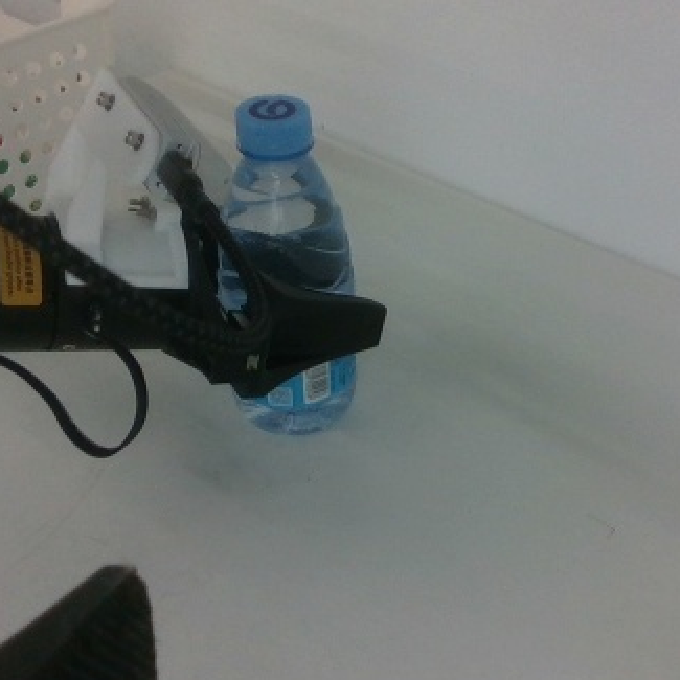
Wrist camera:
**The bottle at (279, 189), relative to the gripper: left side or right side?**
left

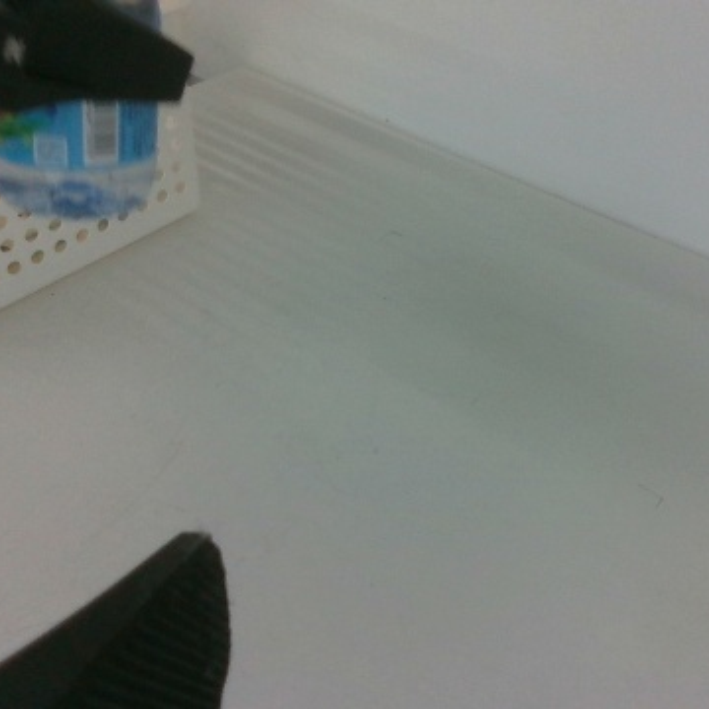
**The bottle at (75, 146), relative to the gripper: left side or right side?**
left

